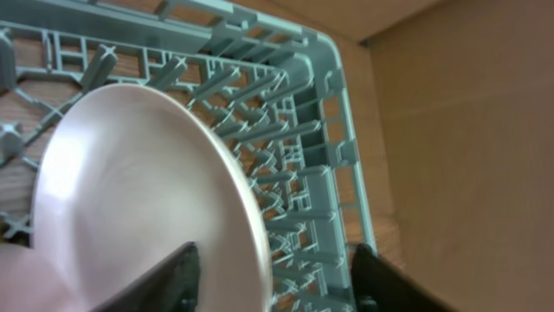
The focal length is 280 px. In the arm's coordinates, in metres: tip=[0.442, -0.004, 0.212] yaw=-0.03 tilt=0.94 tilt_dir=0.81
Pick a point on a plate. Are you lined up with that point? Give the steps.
Plate: pixel (143, 190)
Going straight down, the gripper lands at: (240, 252)
Gap right in the image ≈ -0.014 m
Gap up in the image ≈ 0.029 m
Image right, in the arm's axes = (cos(yaw), sin(yaw)) = (cos(-0.03), sin(-0.03)) = (1.000, -0.030)
Image up, in the arm's axes = (-sin(yaw), cos(yaw)) = (0.030, 1.000)
Move = gap right * image right + gap up * image up = -0.014 * (1.000, -0.030) + 0.029 * (0.030, 1.000) = (-0.013, 0.029) m
New position = tip + move = (0.442, -0.004) + (-0.013, 0.029) = (0.429, 0.025) m
Distance to move = sqrt((-0.013)^2 + 0.029^2) = 0.032 m
Lined up (within 0.02 m)? 0.032 >= 0.02, so no
